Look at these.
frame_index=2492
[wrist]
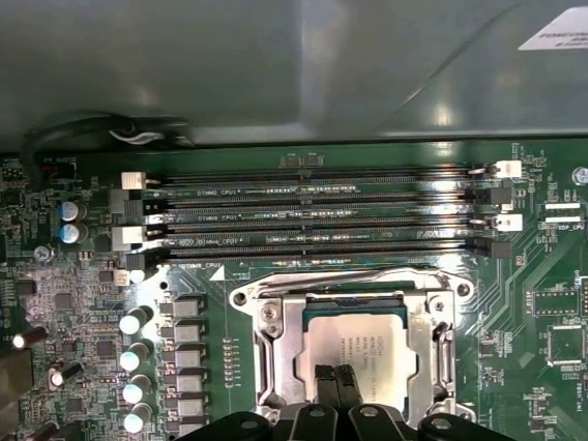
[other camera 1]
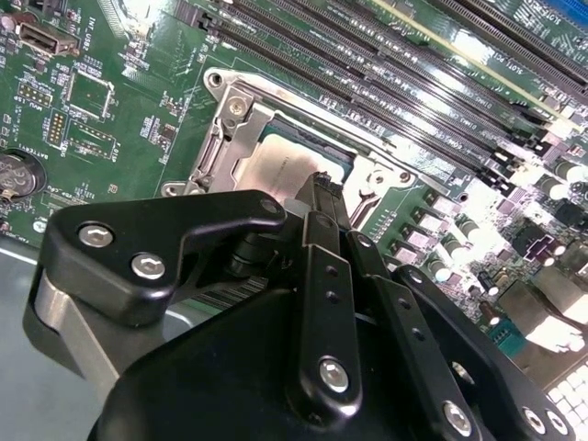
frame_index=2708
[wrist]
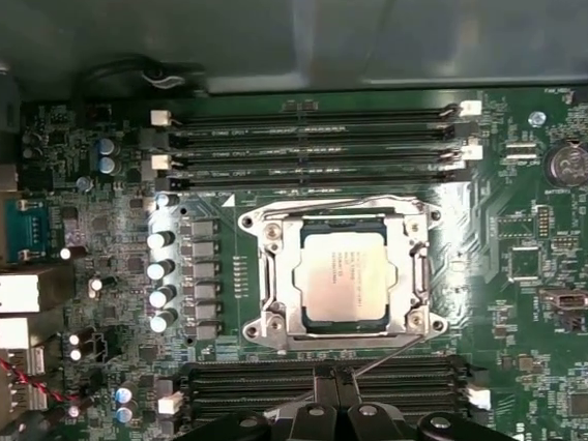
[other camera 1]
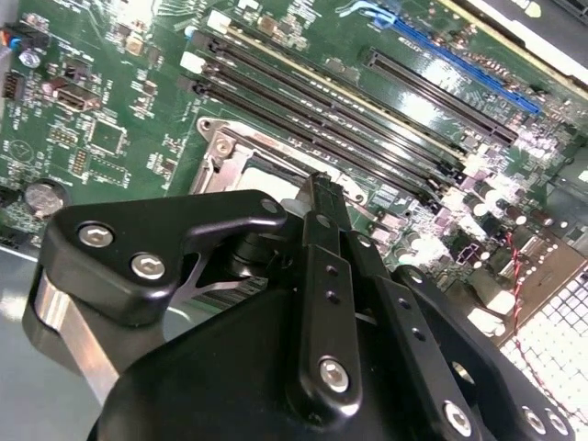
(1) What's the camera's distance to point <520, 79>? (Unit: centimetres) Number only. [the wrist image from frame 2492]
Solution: 9.0
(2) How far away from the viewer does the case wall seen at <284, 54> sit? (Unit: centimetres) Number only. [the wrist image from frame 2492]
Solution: 7.8
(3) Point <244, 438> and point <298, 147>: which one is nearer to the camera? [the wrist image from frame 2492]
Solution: point <244, 438>
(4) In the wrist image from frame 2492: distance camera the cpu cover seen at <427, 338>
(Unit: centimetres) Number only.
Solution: 16.7
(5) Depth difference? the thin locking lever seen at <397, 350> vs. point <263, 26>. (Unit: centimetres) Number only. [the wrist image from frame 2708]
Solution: 6.9
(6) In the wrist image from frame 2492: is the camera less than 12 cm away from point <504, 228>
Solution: no
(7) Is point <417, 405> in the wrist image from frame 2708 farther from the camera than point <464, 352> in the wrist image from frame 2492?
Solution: yes
